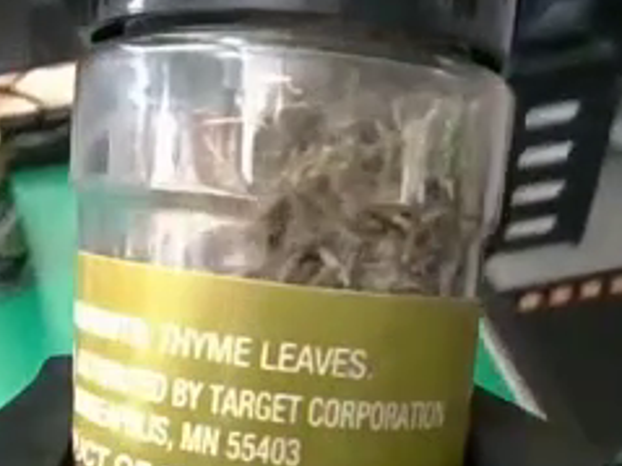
How far away from the viewer does point (x=154, y=454) sit in metres? Tell me briefly. The range from the camera to point (x=154, y=454) is 0.073 metres.
What is the depth value of point (x=81, y=303) in metres? Tell me briefly. The camera sees point (x=81, y=303) at a depth of 0.080 metres.
Which of point (x=274, y=272) or point (x=485, y=397) is the shorter distance from the camera? Tell me briefly. Of point (x=274, y=272) and point (x=485, y=397), the one in front from the camera's view is point (x=274, y=272).
what is distance of point (x=147, y=246) to the camera
I need it in metres. Tell me briefly. Point (x=147, y=246) is at a depth of 0.075 metres.
